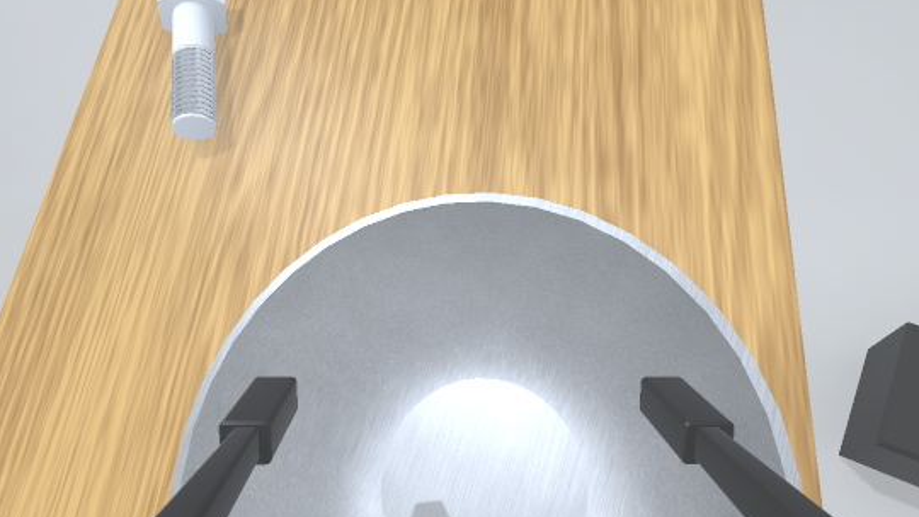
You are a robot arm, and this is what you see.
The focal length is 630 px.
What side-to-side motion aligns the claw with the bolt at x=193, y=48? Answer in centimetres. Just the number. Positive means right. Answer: -11.9
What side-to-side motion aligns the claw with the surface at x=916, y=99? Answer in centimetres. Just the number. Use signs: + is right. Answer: +15.8
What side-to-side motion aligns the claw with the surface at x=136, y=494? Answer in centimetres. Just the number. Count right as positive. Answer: -12.0
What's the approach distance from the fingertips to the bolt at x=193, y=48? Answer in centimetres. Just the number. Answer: 16.4
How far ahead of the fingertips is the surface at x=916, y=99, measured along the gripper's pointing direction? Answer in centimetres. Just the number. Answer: 7.8
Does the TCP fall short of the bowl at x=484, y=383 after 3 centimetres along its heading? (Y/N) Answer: Y
